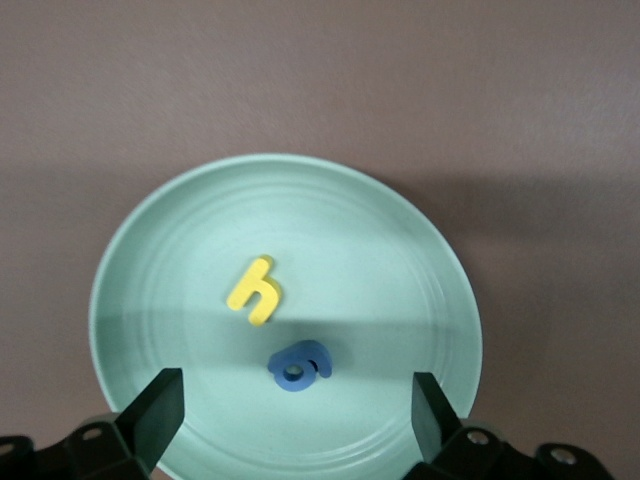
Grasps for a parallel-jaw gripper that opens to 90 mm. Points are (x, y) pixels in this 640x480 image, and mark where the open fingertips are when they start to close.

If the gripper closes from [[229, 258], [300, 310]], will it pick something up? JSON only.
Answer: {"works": true}

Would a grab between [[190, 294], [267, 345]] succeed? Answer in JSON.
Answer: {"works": false, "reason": "misses"}

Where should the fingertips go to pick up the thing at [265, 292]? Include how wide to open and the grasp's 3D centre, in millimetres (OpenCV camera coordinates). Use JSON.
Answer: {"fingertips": [[227, 264], [294, 314]], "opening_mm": 45, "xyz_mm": [-33, 25, 211]}

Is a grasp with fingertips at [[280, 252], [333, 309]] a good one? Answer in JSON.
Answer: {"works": false, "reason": "misses"}

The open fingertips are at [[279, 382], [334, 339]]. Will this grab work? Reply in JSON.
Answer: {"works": false, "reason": "slips"}

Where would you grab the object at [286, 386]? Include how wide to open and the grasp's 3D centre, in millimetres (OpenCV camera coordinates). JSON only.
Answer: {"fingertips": [[281, 330], [321, 397]], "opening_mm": 46, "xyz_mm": [-12, 67, 217]}

